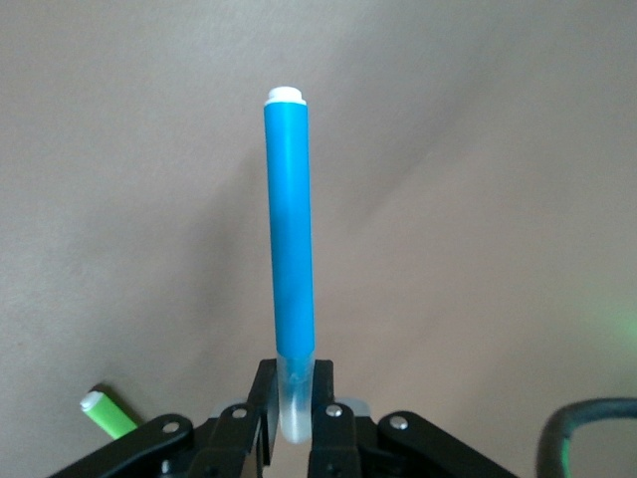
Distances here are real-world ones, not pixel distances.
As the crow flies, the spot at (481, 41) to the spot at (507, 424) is 36.1 cm.
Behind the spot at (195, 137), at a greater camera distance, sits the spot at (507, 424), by 14.2 cm.
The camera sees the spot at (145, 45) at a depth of 22.9 cm.
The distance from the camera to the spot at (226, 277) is 27.6 cm.
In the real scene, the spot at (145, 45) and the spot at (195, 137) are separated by 5.9 cm, point to point.
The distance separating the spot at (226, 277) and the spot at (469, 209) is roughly 20.1 cm.
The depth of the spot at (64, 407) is 26.7 cm.
